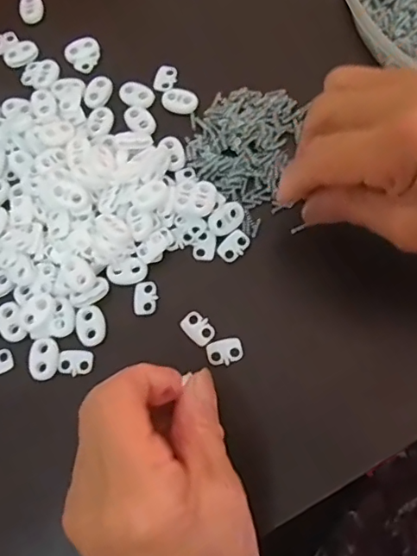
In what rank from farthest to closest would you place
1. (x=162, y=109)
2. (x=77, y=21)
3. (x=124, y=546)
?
(x=77, y=21) → (x=162, y=109) → (x=124, y=546)

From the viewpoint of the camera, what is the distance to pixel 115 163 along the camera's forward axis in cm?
30.6

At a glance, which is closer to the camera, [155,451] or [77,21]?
[155,451]

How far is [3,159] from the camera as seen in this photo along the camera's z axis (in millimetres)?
325

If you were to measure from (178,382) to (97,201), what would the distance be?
0.12 meters

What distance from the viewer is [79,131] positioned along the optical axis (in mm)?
324

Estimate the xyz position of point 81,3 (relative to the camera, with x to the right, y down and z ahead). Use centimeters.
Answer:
(-9.0, -19.5, 37.4)

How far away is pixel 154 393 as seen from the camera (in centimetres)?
22.5

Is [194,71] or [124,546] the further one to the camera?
[194,71]

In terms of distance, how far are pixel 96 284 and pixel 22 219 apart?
0.06 meters

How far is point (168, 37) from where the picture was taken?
38.3cm

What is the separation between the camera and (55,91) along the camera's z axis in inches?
13.25

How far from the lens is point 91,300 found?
0.954 ft

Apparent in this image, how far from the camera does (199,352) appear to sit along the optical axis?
0.935 feet

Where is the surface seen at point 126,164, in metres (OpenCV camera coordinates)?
(-0.048, -0.066, 0.308)

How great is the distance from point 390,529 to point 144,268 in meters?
0.23

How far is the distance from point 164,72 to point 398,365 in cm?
25.0

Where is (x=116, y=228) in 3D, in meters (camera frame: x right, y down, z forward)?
(-0.050, -0.027, 0.292)

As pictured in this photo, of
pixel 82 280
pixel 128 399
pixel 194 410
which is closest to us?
pixel 128 399

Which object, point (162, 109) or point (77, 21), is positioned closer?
point (162, 109)

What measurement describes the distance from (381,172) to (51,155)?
0.19m

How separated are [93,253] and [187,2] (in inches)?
8.22

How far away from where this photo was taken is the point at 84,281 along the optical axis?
0.943 ft
